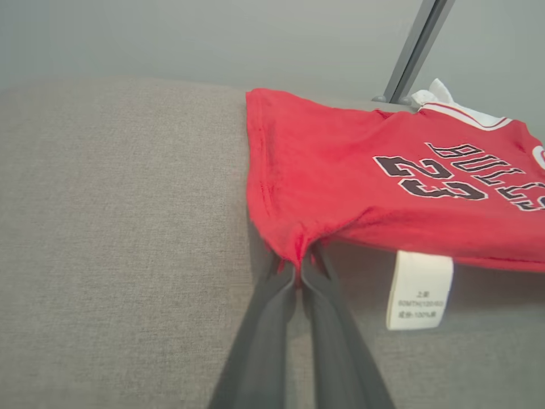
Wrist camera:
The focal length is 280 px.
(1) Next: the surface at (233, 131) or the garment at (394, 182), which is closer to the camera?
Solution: the garment at (394, 182)
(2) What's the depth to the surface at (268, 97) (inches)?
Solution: 13.4 in
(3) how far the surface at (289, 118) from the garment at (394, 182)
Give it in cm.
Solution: 13.8 cm
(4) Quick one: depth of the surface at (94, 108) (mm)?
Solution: 329 mm
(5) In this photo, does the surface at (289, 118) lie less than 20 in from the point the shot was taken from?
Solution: yes
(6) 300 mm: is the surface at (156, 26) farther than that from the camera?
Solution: yes
